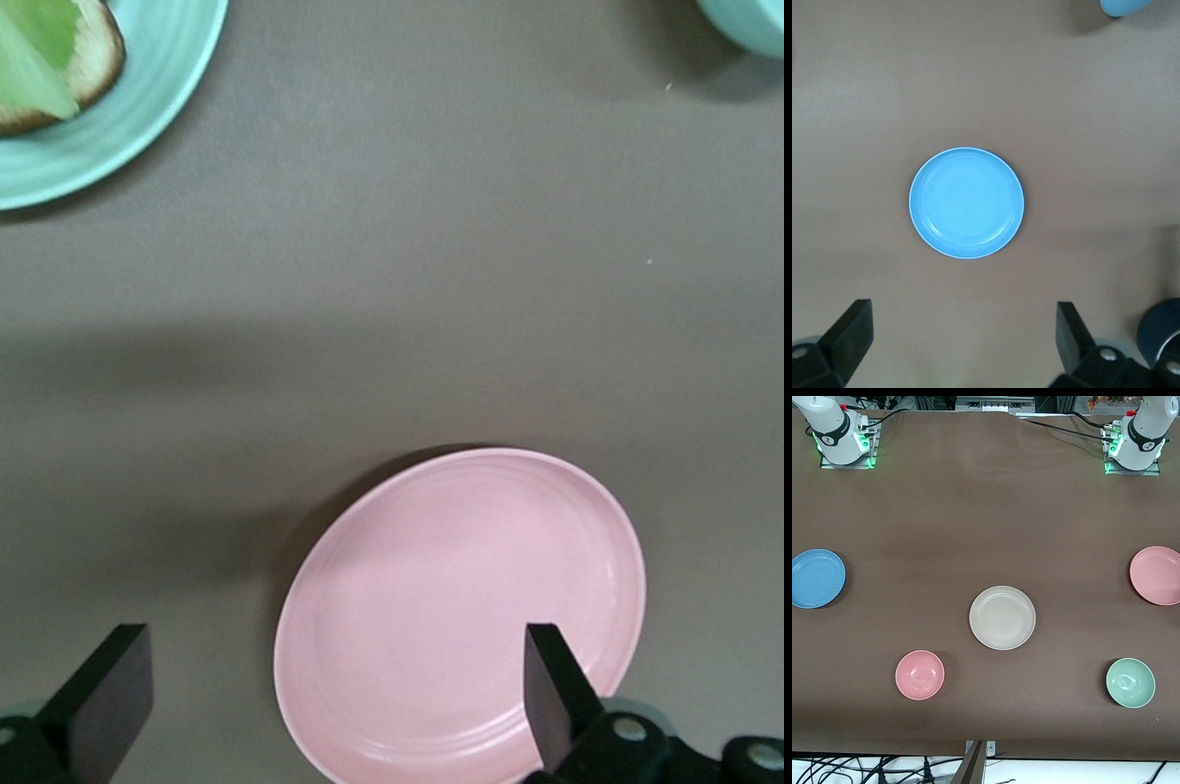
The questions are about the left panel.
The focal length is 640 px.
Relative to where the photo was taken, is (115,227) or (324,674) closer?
(115,227)

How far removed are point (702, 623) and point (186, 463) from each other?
32.4cm

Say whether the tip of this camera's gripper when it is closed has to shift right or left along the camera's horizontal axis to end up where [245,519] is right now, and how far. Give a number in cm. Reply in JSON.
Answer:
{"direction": "left", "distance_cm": 5.4}

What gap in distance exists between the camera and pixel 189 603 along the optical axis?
292mm

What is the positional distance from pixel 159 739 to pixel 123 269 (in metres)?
0.224

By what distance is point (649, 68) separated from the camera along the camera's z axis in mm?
301

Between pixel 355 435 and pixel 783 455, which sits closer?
pixel 355 435

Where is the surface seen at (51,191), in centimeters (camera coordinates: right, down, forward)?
(-12.0, -7.0, 21.9)

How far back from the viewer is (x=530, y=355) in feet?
1.036

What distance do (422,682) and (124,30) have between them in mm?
331

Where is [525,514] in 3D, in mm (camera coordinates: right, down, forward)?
(69, 64, 332)

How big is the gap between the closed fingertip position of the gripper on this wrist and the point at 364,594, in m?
0.158

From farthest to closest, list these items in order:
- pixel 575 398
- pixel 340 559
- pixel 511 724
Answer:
pixel 511 724, pixel 575 398, pixel 340 559

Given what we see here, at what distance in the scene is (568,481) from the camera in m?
0.315

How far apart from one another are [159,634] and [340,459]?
0.118 metres

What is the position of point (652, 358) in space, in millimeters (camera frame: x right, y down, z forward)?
(138, -18, 337)

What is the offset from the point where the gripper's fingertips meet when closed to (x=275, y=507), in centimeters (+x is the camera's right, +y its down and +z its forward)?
(-4.1, -1.0, 13.1)

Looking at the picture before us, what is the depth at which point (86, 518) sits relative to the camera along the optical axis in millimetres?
270

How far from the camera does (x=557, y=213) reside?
303 mm

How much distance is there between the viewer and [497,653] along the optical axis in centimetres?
34.9

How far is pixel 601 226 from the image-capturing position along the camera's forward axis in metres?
0.312

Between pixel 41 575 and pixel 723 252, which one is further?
pixel 723 252

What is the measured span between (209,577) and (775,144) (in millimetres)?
357

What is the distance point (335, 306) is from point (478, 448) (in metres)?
0.103

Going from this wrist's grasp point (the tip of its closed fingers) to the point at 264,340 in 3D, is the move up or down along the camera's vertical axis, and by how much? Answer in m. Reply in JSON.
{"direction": "up", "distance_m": 0.087}

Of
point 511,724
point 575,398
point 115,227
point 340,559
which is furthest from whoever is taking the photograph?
point 511,724

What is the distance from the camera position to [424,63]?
0.271 meters
